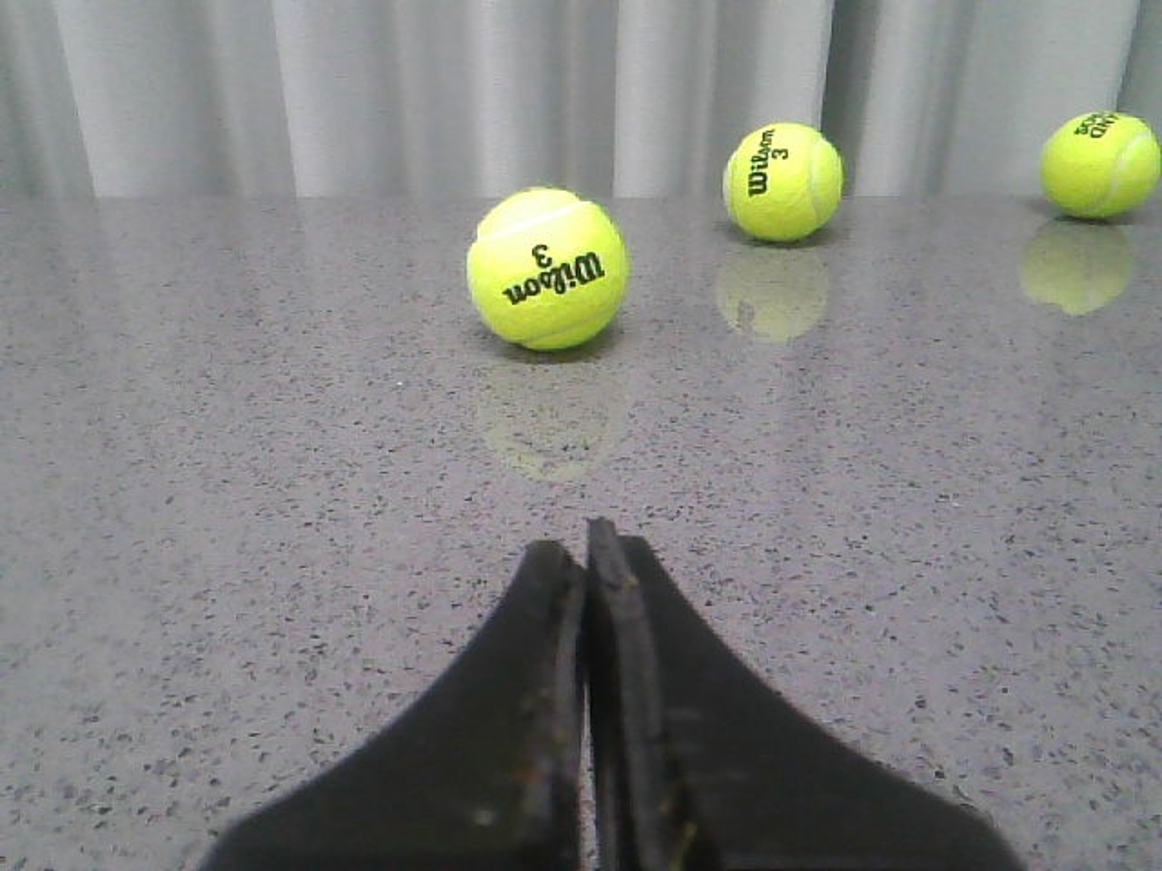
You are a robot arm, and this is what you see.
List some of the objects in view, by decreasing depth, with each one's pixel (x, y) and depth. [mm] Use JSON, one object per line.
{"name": "yellow tennis ball", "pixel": [1097, 164], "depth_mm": 535}
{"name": "yellow tennis ball", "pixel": [783, 182], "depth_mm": 502}
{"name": "yellow tennis ball", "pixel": [547, 269], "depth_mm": 351}

